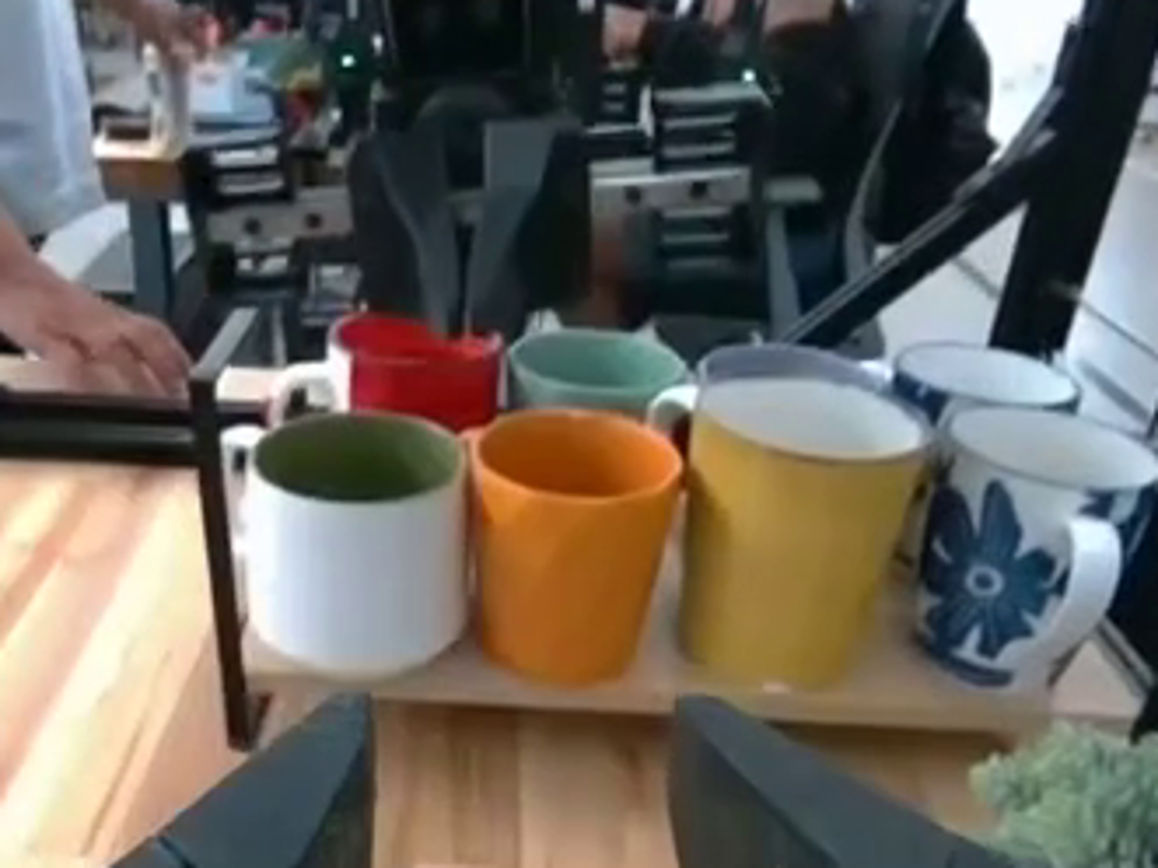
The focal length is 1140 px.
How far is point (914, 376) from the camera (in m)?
0.532
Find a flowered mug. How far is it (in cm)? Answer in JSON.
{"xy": [1044, 484], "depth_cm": 44.2}
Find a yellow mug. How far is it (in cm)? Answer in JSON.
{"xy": [813, 449], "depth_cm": 43.7}
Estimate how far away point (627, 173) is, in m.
0.351
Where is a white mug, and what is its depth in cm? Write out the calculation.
Position in the image: (313, 456)
Endpoints: (240, 551), (464, 540)
Size in pixels = sqrt((464 - 240)**2 + (551 - 540)**2) = 224 px
Actual size ~ 9.6 cm
Distance from the camera = focal length * actual size / size in pixels = 1140 * 9.6 / 224 = 48.9 cm
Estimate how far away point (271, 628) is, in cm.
49.5
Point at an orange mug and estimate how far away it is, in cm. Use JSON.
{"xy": [540, 544], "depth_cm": 45.5}
